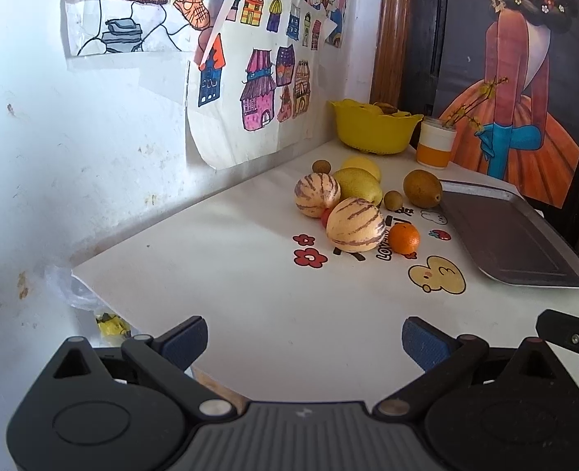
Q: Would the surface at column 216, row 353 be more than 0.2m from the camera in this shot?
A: no
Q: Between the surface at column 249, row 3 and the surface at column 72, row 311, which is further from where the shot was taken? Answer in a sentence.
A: The surface at column 249, row 3 is the farther one.
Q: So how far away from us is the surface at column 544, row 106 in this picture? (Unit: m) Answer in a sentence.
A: It's 0.672m away.
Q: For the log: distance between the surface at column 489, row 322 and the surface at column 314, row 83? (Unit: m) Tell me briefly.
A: Roughly 0.501m.
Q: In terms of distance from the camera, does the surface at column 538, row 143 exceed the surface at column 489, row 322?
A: yes
